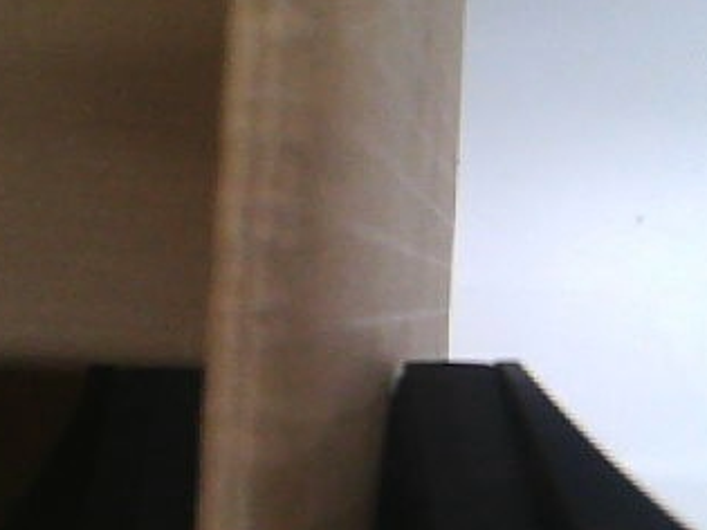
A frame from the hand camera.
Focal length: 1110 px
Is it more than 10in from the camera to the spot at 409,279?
No.
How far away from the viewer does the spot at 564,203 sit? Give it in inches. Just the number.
20.7
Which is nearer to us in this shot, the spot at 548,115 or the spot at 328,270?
spot at 328,270
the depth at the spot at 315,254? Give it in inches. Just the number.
3.1
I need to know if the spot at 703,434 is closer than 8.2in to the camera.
No.
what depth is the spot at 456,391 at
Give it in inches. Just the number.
4.0
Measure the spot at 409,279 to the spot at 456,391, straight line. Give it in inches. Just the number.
1.2
